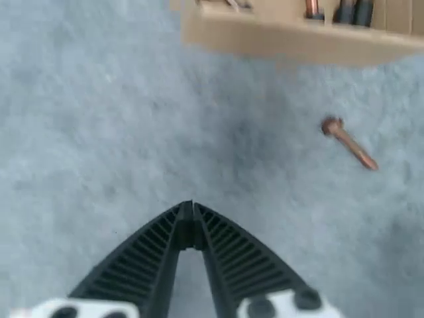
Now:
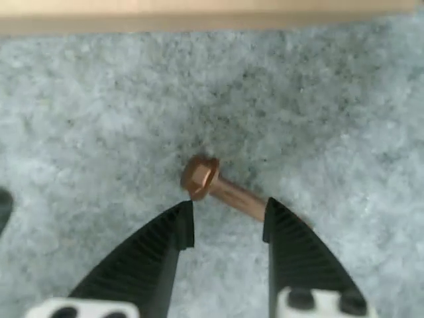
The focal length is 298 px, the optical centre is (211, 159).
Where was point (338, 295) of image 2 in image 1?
on the gripper
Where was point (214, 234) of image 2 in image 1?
[332, 165]
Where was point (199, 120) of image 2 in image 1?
[329, 101]
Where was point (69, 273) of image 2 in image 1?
[260, 180]
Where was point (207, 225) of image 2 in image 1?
[329, 159]
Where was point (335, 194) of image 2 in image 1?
[388, 148]
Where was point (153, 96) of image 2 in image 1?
[312, 87]
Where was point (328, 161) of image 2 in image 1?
[384, 130]
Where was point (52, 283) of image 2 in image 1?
[250, 186]
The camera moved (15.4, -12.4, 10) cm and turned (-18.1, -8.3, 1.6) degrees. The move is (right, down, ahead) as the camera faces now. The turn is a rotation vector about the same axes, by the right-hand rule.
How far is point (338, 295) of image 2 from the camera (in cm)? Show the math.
Match in image 1: it moves with the camera, so can't triangulate
Depth ≈ 7.5 cm
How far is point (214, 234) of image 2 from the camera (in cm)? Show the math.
Match in image 1: (332, 165)
Lens distortion: small
Corrected for the turn = (332, 165) rotated by (18.1, 8.3, -1.6) degrees = (393, 60)
Parallax in x = 393 − 214 = 179 px
Pixels from centre = 393 − 211 = 182 px
Depth = (focal length × move right − pixels from centre × move ahead) / parallax = (298 × 15.4 − 182 × 10) / 179 = (4589.2 − 1820) / 179 = 2769.2 / 179 = 15.5 cm
